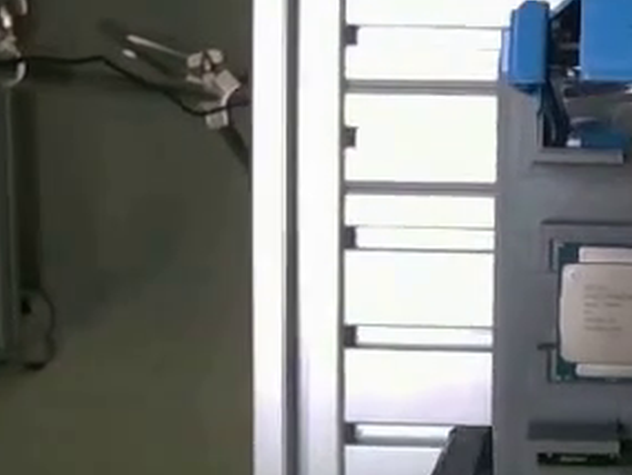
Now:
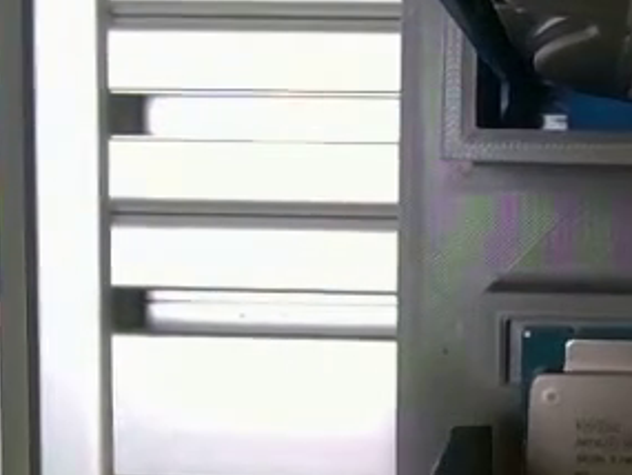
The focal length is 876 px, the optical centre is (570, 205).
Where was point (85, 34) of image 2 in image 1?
[333, 96]
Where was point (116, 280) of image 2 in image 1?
[347, 224]
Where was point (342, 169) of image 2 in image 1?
[465, 165]
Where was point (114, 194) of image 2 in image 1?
[347, 178]
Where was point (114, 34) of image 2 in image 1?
[348, 96]
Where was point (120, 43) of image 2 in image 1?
[351, 100]
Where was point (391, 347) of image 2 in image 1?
[489, 256]
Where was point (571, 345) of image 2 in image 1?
[582, 250]
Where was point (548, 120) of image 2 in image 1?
[571, 142]
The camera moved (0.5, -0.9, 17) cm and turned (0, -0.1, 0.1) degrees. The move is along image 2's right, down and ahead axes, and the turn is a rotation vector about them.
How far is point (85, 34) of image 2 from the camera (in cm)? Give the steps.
Same point in image 1: (333, 96)
Lens distortion: small
With the camera's turn undone = (333, 96) rotated by (0, 0.1, -0.1) degrees = (334, 96)
Parallax in x = 334 - 85 = 249 px
Pixels from centre = 334 - 570 = -236 px
Depth = (focal length · move right - pixels from centre · move ahead) / parallax = (876 · 0.5 - (-236) · 17) / 249 = (438 - (-4012)) / 249 = 4450 / 249 = 17.9 cm
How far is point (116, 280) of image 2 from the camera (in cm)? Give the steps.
Same point in image 1: (347, 224)
Lens distortion: small
With the camera's turn undone = (347, 224) rotated by (0, 0.1, -0.1) degrees = (349, 224)
Parallax in x = 349 - 116 = 233 px
Pixels from centre = 349 - 570 = -221 px
Depth = (focal length · move right - pixels from centre · move ahead) / parallax = (876 · 0.5 - (-221) · 17) / 233 = (438 - (-3757)) / 233 = 4195 / 233 = 18.0 cm
